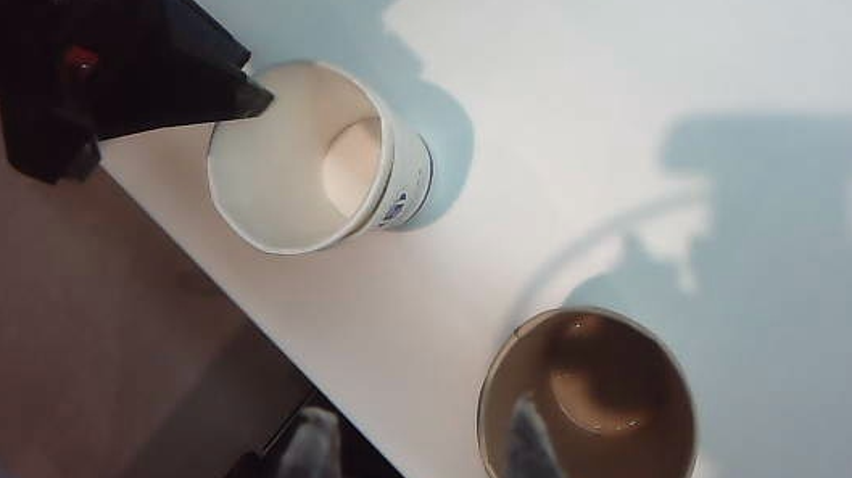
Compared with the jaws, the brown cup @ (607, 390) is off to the right.
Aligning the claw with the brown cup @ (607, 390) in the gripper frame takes 5.6 centimeters right and 18.8 centimeters down.
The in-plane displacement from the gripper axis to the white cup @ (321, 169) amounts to 8.7 centimeters left and 13.7 centimeters down.
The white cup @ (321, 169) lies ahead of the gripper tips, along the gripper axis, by 25.4 centimeters.
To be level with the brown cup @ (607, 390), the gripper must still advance 15.8 centimeters.
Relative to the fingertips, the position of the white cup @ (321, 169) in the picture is higher.
